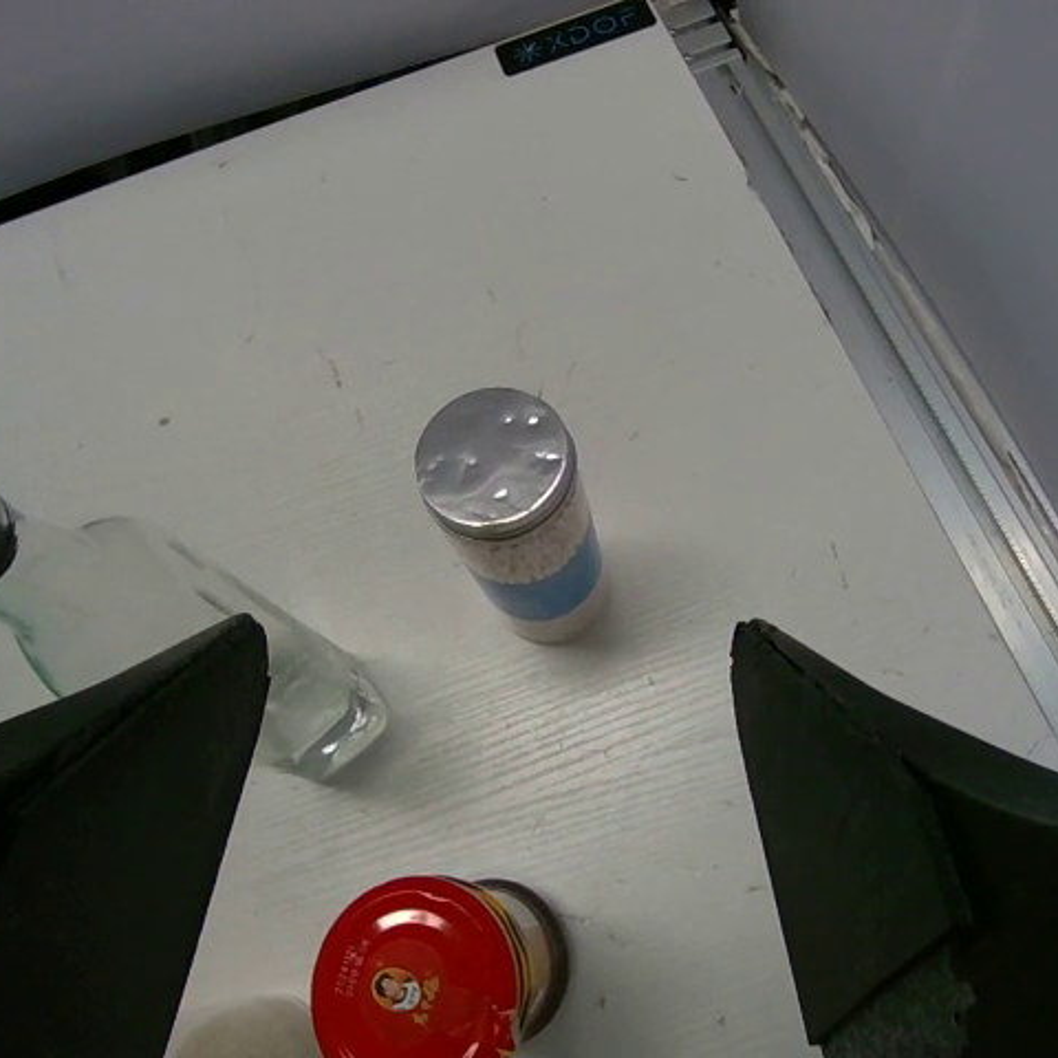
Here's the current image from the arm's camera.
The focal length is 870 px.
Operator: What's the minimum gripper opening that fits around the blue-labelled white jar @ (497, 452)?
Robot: That'd be about 0.053 metres.
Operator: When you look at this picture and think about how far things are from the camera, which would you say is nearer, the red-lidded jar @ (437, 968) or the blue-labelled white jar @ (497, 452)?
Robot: Pretty sure it's the red-lidded jar.
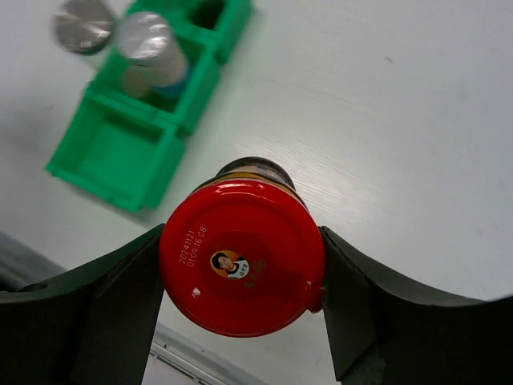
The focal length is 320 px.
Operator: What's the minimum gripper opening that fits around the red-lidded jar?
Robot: That'd be about 0.062 metres.
